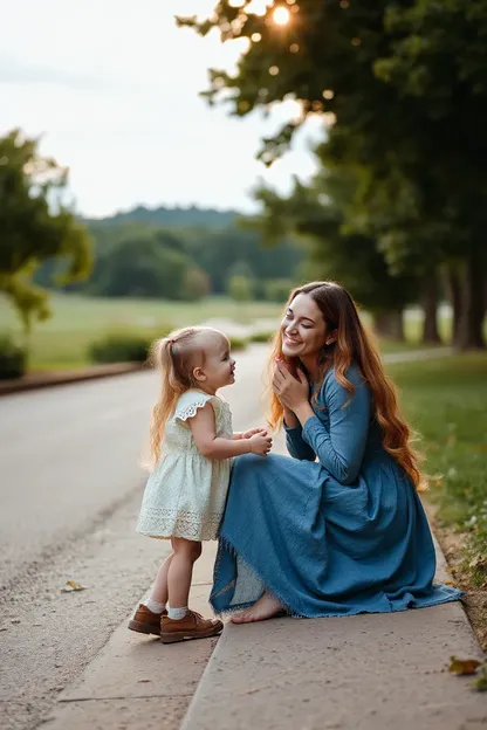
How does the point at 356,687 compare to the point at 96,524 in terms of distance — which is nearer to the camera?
the point at 356,687

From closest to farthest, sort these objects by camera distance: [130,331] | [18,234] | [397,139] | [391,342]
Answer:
[397,139] < [18,234] < [130,331] < [391,342]

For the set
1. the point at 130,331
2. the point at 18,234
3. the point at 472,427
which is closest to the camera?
the point at 472,427

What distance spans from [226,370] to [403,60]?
37.7 ft

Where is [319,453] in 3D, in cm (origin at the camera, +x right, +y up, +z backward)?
(33, -38, -489)

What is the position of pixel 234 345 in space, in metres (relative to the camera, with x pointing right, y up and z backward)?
(-0.39, 0.86, -50.06)

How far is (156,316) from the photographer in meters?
79.5

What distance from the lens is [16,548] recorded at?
7402 mm

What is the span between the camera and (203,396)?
4.82 metres

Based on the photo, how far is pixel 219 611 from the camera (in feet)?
16.1

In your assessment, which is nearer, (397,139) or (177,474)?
(177,474)

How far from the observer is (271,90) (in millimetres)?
17578

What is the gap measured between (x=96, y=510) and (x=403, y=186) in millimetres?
15556

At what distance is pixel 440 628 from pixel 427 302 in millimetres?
52518

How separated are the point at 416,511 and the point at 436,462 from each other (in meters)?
4.64

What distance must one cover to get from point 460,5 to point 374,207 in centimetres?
1336

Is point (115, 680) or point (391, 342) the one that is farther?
point (391, 342)

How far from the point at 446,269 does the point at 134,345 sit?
14513 millimetres

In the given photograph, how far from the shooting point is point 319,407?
5098mm

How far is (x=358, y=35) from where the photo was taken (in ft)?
55.5

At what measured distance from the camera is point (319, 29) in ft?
53.6

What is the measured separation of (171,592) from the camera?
15.7ft

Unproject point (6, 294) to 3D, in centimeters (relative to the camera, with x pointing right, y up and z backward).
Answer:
(-659, 197, -3128)
